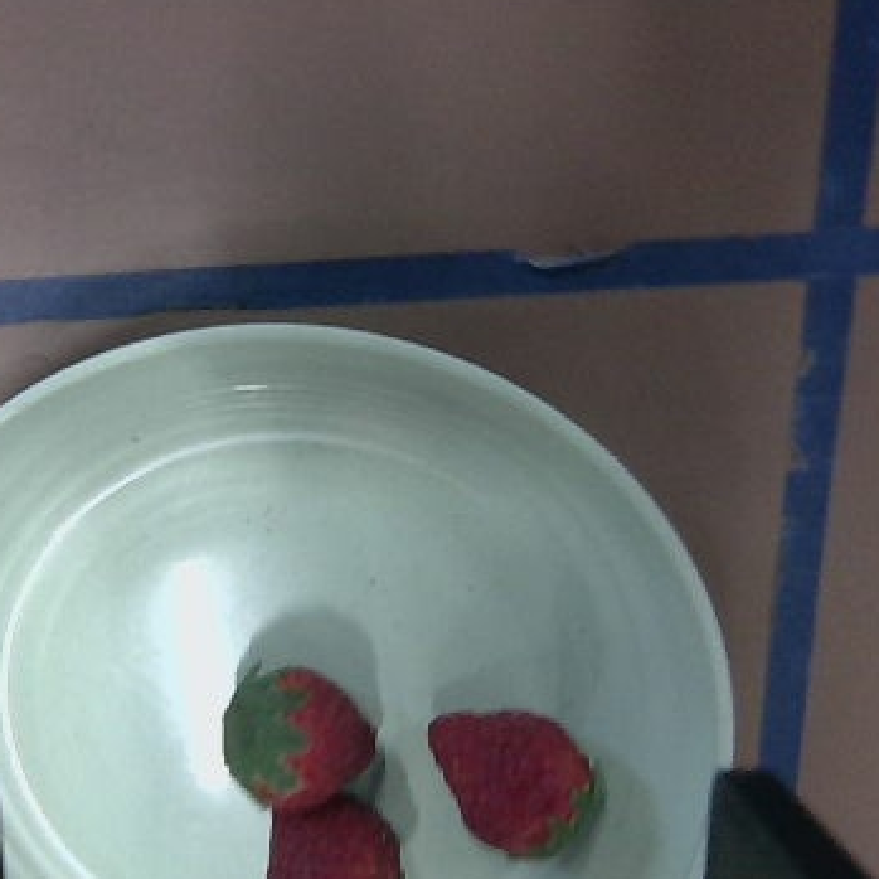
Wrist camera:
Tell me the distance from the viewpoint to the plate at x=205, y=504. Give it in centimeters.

25.9 cm

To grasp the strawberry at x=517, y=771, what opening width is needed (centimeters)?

3.2 cm

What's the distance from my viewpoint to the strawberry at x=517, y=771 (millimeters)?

255 mm

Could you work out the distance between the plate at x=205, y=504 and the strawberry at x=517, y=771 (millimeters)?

89 mm

